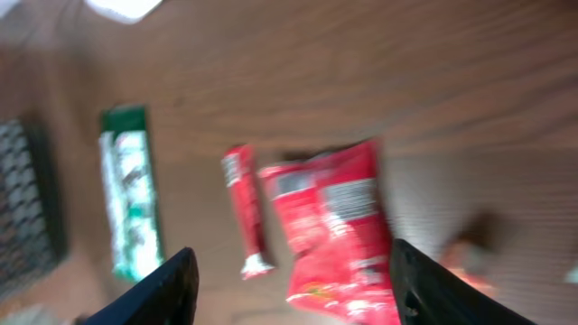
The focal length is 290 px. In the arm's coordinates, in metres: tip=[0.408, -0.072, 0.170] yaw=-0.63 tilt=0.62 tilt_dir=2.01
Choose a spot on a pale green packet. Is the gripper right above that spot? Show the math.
Pale green packet: pixel (125, 157)
Going straight down, the gripper lands at: (402, 177)
Offset right in the image ~ -0.409 m
Offset up in the image ~ -0.012 m (measured in the arm's xy plane; from this camera angle, the point appears above the landing spot)
Image right, in the arm's axes = (cos(yaw), sin(yaw)) = (cos(-0.63), sin(-0.63)) = (0.808, -0.589)
Image up, in the arm's axes = (-sin(yaw), cos(yaw)) = (0.589, 0.808)
Move = offset right * image right + offset up * image up = -0.409 * (0.808, -0.589) + (-0.012) * (0.589, 0.808) = (-0.338, 0.231) m
Target = tip + move = (0.408, -0.072) + (-0.338, 0.231) = (0.070, 0.159) m
Length of the move = sqrt((-0.338)**2 + 0.231**2) = 0.409 m
Lined up (within 0.02 m)? 0.409 >= 0.02, so no
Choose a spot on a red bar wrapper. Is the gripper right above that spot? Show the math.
Red bar wrapper: pixel (237, 161)
Going straight down, the gripper lands at: (402, 177)
Offset right in the image ~ -0.178 m
Offset up in the image ~ 0.000 m
Image right, in the arm's axes = (cos(yaw), sin(yaw)) = (cos(-0.63), sin(-0.63)) = (0.808, -0.589)
Image up, in the arm's axes = (-sin(yaw), cos(yaw)) = (0.589, 0.808)
Move = offset right * image right + offset up * image up = -0.178 * (0.808, -0.589) + 0.000 * (0.589, 0.808) = (-0.144, 0.105) m
Target = tip + move = (0.408, -0.072) + (-0.144, 0.105) = (0.264, 0.033) m
Length of the move = sqrt((-0.144)**2 + 0.105**2) = 0.178 m
Lined up (within 0.02 m)? 0.178 >= 0.02, so no
